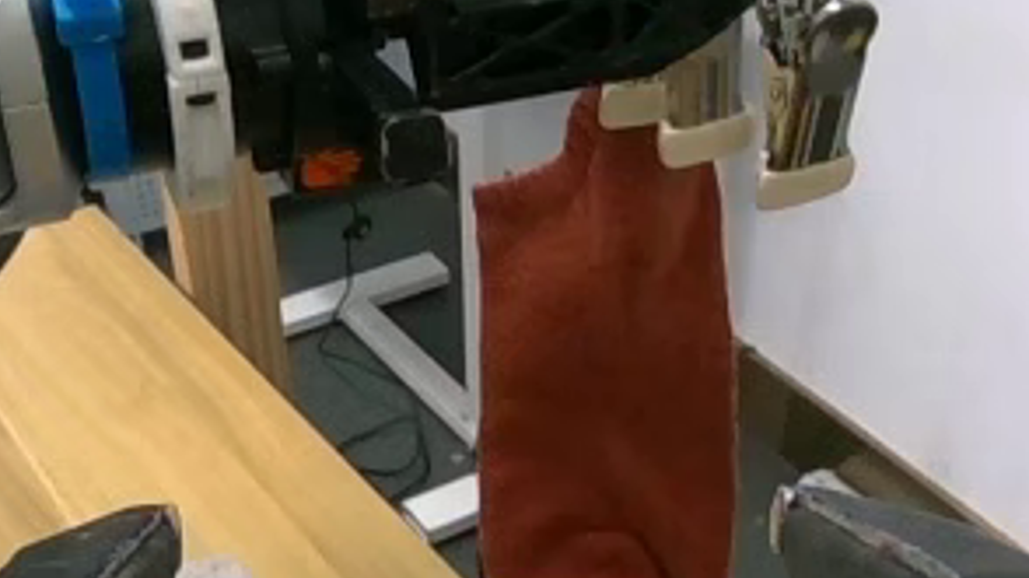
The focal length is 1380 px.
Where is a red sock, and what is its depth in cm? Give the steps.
Position in the image: (610, 355)
Endpoints: (483, 395), (732, 392)
Apparent size = sqrt((732 - 483)^2 + (395 - 392)^2) = 249 px
Real size ≈ 6.7 cm
Distance from the camera = focal length * real size / apparent size = 1380 * 6.7 / 249 = 37.1 cm
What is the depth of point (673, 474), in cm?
37.9
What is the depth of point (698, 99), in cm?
31.1
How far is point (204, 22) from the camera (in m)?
0.242
